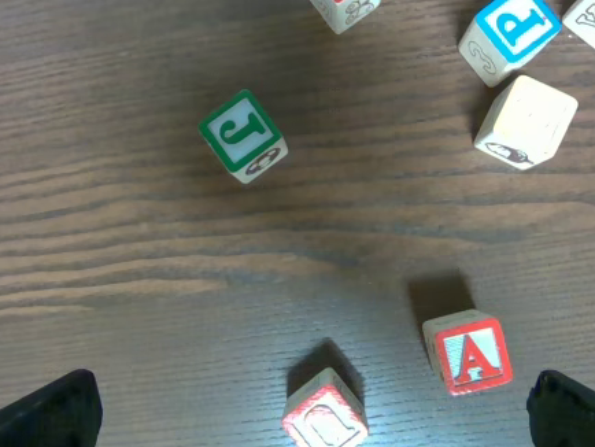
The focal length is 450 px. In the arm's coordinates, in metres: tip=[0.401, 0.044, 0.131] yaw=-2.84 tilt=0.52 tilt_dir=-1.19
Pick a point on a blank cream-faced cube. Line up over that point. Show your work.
Blank cream-faced cube: pixel (521, 133)
Going straight down, the gripper lands at: (319, 321)
Gap right in the image ~ 0.092 m
Gap up in the image ~ 0.090 m
Image right, in the arm's axes = (cos(yaw), sin(yaw)) = (cos(-2.84), sin(-2.84)) = (-0.955, -0.297)
Image up, in the arm's axes = (-sin(yaw), cos(yaw)) = (0.297, -0.955)
Move = gap right * image right + gap up * image up = 0.092 * (-0.955, -0.297) + 0.090 * (0.297, -0.955) = (-0.061, -0.113) m
Goal = tip + move = (0.401, 0.044) + (-0.061, -0.113) = (0.340, -0.069) m
Distance to move = sqrt((-0.061)**2 + (-0.113)**2) = 0.128 m
Already lined up (within 0.02 m)? 0.128 >= 0.02, so no
